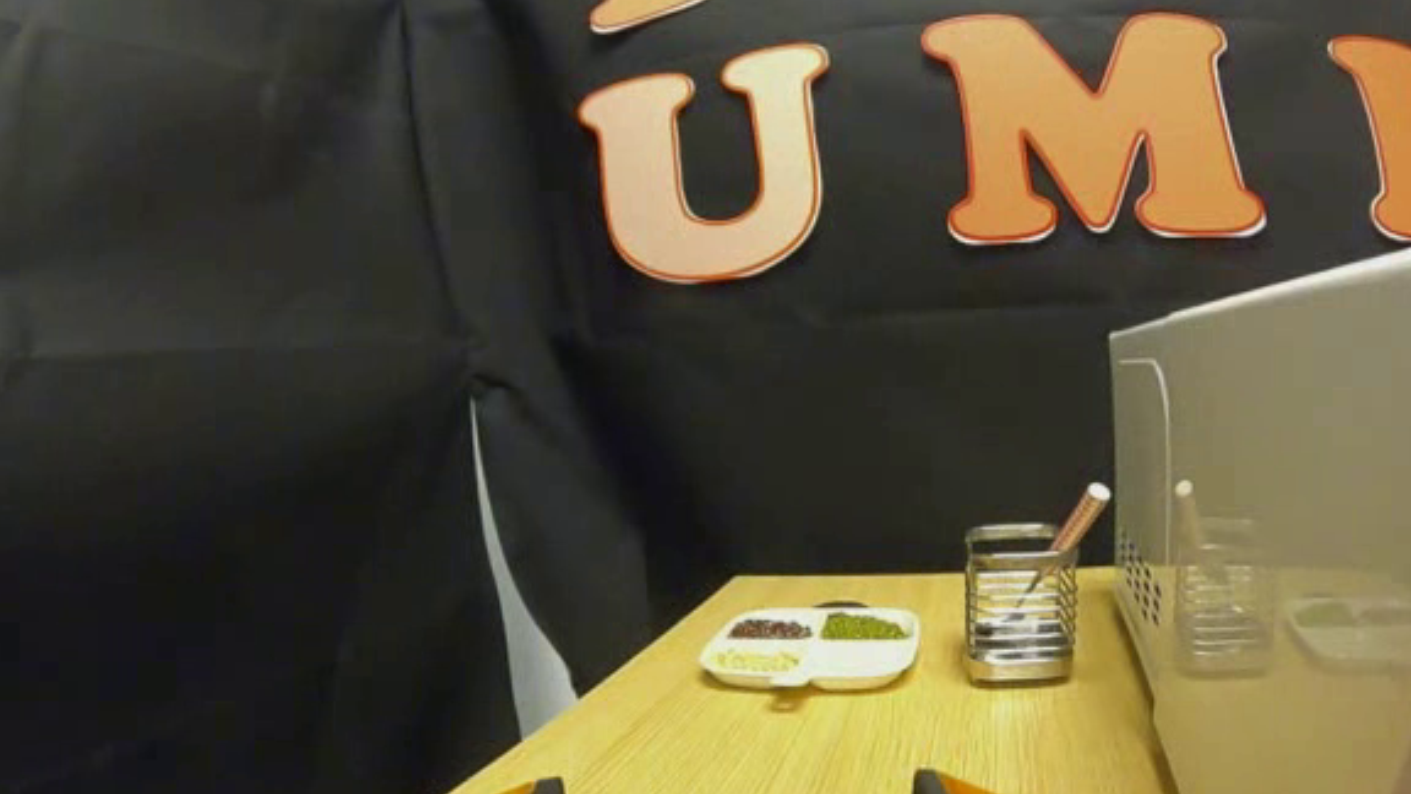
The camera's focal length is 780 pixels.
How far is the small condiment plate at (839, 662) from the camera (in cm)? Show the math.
Real size ~ 16.4 cm
Edge pixels: (704, 648), (917, 648)
Apparent size = 917 - 704 = 213 px
Depth = focal length * real size / apparent size = 780 * 16.4 / 213 = 60.1 cm
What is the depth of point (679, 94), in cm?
87.0
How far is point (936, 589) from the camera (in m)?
0.795
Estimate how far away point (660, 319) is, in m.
0.940
